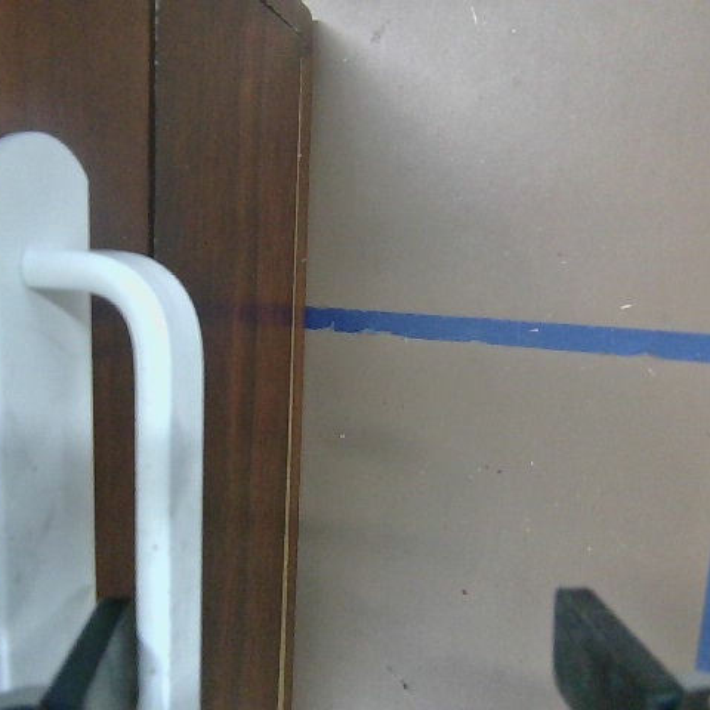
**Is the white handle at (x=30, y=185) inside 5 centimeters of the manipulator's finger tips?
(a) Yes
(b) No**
b

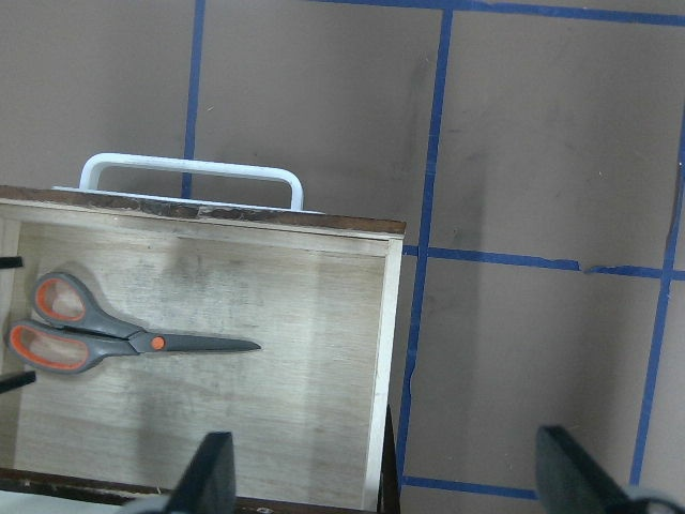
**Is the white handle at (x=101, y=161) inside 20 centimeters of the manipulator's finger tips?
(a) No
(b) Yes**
a

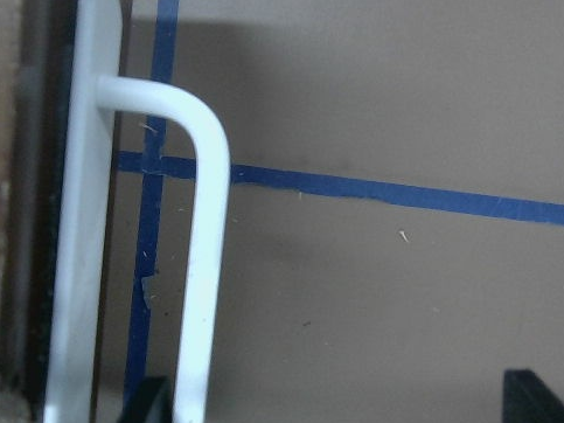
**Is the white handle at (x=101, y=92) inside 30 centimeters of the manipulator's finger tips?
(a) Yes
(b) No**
a

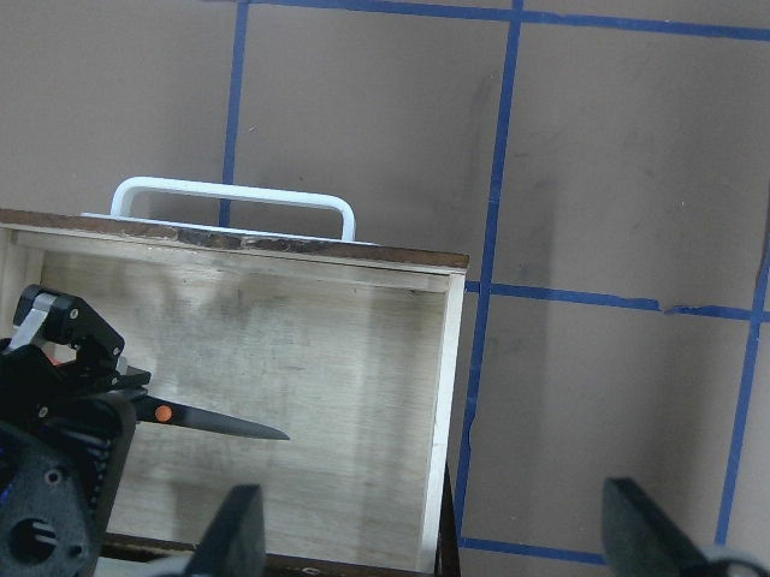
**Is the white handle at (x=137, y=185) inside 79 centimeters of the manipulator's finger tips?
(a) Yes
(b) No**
a

